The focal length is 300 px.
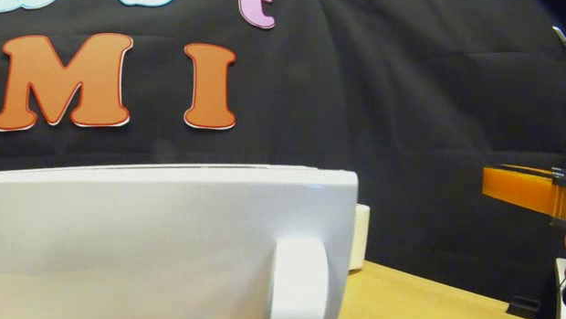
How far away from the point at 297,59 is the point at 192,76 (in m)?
0.365

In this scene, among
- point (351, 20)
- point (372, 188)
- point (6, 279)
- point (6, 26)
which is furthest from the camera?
point (351, 20)

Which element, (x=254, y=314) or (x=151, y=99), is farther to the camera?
(x=151, y=99)

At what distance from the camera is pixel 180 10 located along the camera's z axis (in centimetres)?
79.0

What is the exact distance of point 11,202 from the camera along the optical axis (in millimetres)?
118

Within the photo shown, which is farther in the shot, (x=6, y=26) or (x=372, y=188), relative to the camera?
(x=372, y=188)

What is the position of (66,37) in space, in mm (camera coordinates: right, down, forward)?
(-536, -421, 579)

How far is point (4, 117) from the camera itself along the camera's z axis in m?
0.474

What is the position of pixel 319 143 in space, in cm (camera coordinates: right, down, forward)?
(11.2, -5.5, 89.1)

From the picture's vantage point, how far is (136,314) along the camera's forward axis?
11.9 cm

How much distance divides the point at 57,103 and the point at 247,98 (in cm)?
52.7

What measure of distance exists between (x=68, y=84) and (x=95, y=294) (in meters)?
0.710

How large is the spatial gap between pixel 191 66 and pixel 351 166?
0.585m

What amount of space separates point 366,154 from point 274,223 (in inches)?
33.96

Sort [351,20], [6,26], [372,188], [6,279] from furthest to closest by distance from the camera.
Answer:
[351,20]
[372,188]
[6,26]
[6,279]

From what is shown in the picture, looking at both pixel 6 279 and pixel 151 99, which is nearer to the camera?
pixel 6 279

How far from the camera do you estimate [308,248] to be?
12.5cm

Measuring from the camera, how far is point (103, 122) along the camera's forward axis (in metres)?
0.637

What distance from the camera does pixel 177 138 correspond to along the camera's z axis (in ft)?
2.434

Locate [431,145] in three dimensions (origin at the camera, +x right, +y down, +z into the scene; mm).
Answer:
(592, -86, 1049)

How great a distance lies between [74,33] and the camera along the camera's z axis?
59.3 centimetres

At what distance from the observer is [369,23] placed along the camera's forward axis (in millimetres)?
1135

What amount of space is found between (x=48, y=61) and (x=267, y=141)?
65.7 centimetres
